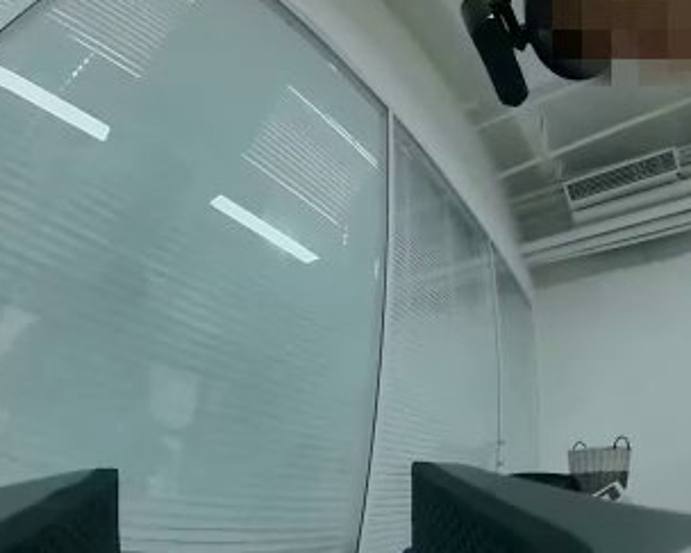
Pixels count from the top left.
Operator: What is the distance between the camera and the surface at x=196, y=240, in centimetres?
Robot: 57.4 centimetres
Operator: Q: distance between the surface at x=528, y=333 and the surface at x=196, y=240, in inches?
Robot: 103.6 inches
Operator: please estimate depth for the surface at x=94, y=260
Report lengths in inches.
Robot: 16.7 inches
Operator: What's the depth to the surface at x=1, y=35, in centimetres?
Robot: 33.7 centimetres
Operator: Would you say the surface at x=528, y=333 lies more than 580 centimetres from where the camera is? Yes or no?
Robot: No
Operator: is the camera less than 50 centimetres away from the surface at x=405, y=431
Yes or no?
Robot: No
